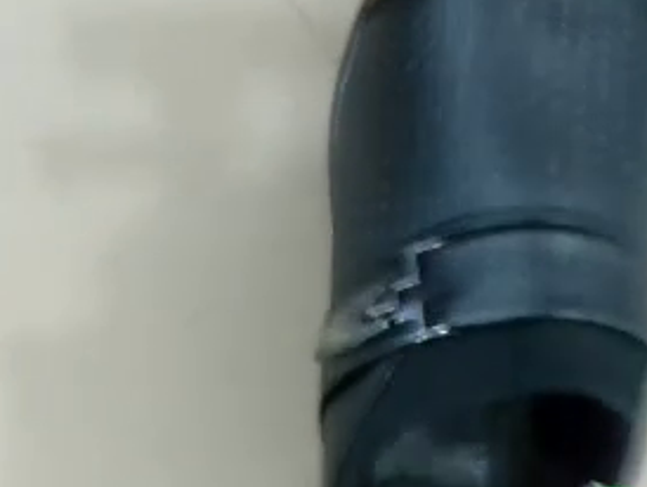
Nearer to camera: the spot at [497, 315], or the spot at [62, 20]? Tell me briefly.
That would be the spot at [497, 315].
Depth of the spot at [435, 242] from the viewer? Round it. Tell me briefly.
Around 19 cm.
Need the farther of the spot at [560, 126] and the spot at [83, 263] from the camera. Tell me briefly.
I'd go with the spot at [83, 263].
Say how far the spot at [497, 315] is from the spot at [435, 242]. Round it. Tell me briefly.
roughly 2 cm
